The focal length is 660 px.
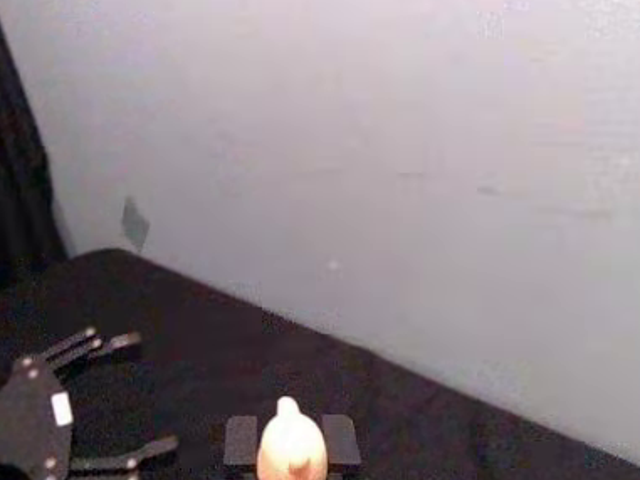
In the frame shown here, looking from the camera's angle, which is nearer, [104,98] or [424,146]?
[424,146]

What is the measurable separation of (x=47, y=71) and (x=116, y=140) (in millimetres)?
150

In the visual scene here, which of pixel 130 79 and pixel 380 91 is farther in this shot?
pixel 130 79

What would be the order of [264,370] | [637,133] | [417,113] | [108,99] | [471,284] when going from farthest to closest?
1. [108,99]
2. [264,370]
3. [471,284]
4. [417,113]
5. [637,133]

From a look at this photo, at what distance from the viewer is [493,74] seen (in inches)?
16.35

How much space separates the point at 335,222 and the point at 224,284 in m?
0.209

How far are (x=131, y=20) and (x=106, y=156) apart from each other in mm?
205

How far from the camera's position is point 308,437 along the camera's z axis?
0.143 metres

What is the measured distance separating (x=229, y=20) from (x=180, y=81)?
0.344 feet

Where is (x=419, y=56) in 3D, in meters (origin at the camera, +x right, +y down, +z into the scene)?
(0.065, -0.122, 0.444)

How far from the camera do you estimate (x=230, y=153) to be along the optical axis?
625 mm

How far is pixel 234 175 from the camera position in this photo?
0.635 m

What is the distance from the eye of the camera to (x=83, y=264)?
0.822 metres

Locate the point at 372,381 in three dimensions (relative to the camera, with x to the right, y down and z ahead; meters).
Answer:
(0.042, 0.117, 0.556)

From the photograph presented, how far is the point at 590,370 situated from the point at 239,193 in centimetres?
34.2

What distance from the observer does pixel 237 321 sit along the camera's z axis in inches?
26.14

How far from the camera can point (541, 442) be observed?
0.478 m

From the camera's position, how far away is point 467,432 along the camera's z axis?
49.4 centimetres

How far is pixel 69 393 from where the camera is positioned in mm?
598

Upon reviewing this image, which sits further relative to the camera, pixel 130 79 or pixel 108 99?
pixel 108 99

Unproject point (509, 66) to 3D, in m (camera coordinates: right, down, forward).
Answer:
(0.113, -0.105, 0.405)

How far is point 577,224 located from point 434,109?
11.7 centimetres

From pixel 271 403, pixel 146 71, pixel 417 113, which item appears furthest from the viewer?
pixel 146 71
